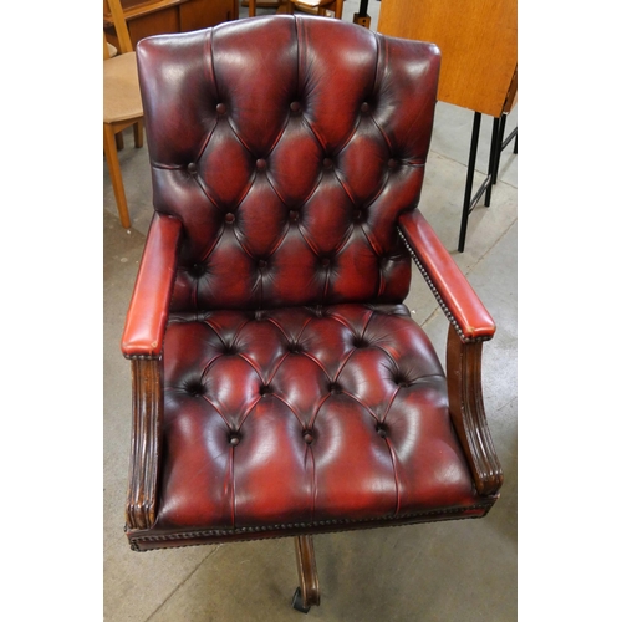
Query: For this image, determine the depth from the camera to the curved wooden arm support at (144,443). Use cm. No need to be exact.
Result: approximately 148cm
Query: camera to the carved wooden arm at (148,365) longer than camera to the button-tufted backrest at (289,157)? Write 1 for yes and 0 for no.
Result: 0
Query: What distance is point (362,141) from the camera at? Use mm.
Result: approximately 1696mm
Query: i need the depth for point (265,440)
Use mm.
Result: approximately 1553mm
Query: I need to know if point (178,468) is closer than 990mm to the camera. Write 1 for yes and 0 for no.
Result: 0
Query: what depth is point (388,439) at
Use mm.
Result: approximately 1591mm
